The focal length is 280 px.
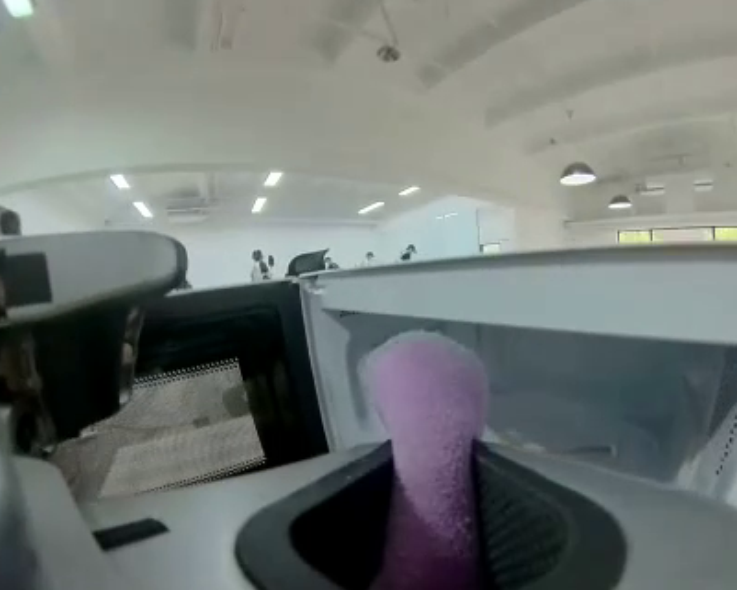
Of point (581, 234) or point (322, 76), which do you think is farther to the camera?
point (581, 234)

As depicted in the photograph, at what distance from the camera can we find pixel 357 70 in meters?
3.135

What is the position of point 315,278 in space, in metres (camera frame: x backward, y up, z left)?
(-0.270, 0.016, 0.051)

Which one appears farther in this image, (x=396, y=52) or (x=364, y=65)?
(x=364, y=65)

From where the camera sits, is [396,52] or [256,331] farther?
[396,52]

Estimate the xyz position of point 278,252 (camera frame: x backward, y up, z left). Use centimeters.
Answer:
(-752.7, 113.4, 243.7)

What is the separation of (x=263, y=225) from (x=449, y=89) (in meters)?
5.785

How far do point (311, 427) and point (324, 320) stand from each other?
114 millimetres

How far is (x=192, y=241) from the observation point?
22.571 ft

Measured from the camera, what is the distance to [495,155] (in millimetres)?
4573

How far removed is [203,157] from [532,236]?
6221 mm

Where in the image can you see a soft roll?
(425, 434)

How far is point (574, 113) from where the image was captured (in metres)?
3.253

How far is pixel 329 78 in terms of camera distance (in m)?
3.161

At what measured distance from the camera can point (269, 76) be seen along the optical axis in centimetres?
286.7

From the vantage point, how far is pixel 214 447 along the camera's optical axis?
0.248m

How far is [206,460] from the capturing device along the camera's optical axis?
9.70 inches

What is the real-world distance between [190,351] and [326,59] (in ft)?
12.945
